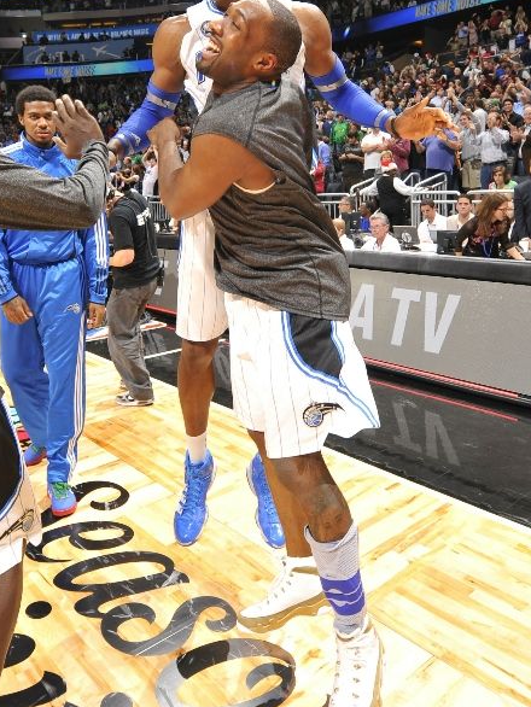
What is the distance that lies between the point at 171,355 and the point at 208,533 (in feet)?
12.2

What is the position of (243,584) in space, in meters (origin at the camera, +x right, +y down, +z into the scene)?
(-0.08, 0.89, 2.71)

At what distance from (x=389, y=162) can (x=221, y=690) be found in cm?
711

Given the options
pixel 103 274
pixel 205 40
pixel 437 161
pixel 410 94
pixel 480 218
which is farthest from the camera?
pixel 410 94

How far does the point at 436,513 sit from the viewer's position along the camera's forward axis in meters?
3.19

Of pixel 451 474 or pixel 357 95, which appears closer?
pixel 357 95

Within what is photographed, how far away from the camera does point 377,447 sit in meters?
4.17

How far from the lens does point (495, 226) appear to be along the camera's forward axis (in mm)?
5560

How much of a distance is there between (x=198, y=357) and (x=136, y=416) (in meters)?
2.45

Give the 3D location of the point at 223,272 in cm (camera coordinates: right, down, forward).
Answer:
(-11, -23, 187)

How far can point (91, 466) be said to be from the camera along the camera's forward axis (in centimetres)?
403

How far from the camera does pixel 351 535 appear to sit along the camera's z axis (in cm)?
185

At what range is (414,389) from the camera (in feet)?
17.4

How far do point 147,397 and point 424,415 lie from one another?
2.04 meters

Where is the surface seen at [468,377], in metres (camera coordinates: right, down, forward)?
(1.50, 0.17, 5.01)

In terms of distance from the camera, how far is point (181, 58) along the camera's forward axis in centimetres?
236

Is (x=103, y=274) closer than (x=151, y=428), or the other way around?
(x=103, y=274)

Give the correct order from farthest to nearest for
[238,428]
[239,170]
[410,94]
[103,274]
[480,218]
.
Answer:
1. [410,94]
2. [480,218]
3. [238,428]
4. [103,274]
5. [239,170]

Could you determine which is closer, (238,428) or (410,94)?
(238,428)

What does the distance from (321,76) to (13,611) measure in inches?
76.7

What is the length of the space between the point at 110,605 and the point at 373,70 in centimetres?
2158

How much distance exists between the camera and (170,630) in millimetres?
2474

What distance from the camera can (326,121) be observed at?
15758mm
